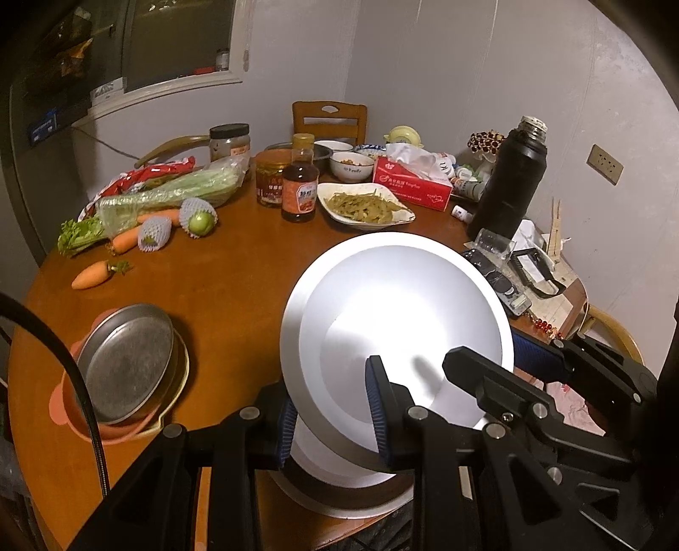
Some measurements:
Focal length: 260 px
* **which nearer the black thermos near [507, 178] or the stacked metal pan near [125, 365]:** the stacked metal pan
* **shallower of the red tissue box near [412, 182] and the sauce bottle near [300, 186]:** the sauce bottle
* **the round wooden table near [221, 288] rearward offset from the metal plate near [340, 505]:** 6.9 inches
* **closer to viewer the point at [149, 210] vs the white bowl near [395, 331]:** the white bowl near [395, 331]
* **depth of the point at [347, 95]:** 46.4 inches
